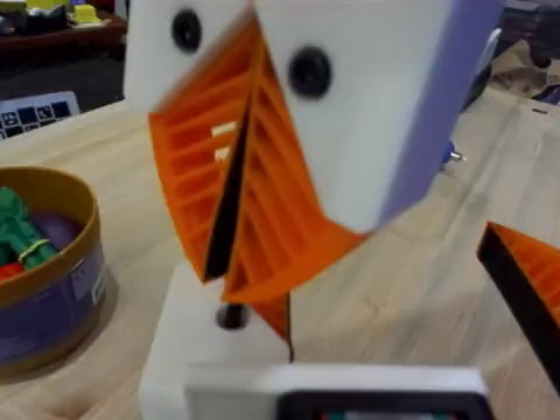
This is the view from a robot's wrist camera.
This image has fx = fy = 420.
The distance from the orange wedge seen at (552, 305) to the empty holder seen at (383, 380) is 8.2 cm.
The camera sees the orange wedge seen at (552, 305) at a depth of 13.1 cm.
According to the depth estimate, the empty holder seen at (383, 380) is 8.2 cm from the camera.
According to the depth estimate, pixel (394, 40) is 8.6 cm from the camera.
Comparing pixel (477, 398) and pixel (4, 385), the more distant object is pixel (4, 385).
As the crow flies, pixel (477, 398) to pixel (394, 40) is 7.2 cm.
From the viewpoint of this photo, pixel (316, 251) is 12.0 cm away.
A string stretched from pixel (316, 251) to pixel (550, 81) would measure 127.6 cm.
